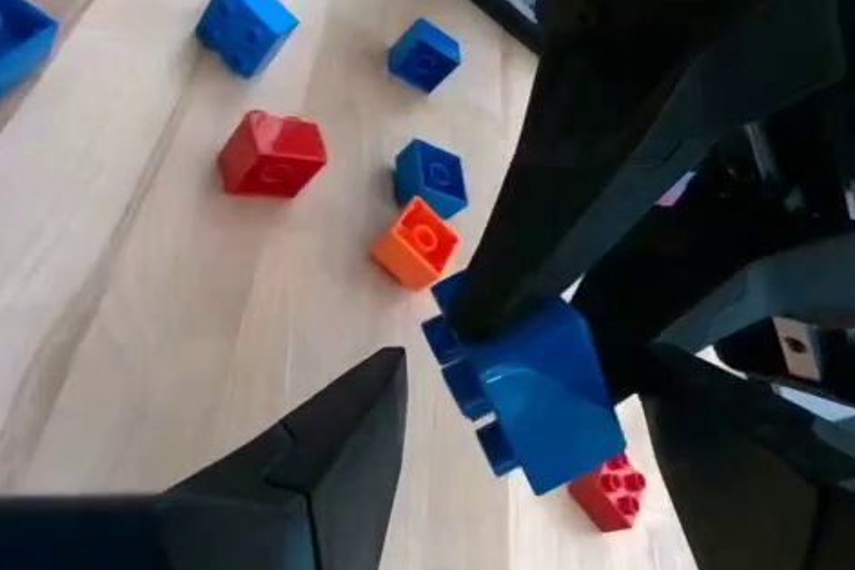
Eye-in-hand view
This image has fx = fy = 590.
### If the gripper fingers can only open to 3.3 in, is the small blue cube at 427,51 narrow enough to fit between them?
Yep.

### With the gripper camera fixed, should the red block at 273,157 be shifted right or left to centre it horizontally?
Right.

### The small blue cube at 427,51: which way does the red block at 273,157 have to move to get there, right or left?
Right.

### Does the red block at 273,157 measure narrower than 0.7 in?
Nope.

### If the robot picked up the small blue cube at 427,51 and carried it to the red block at 273,157, would that object end up farther from the camera or closer to it than where it started?
Closer.

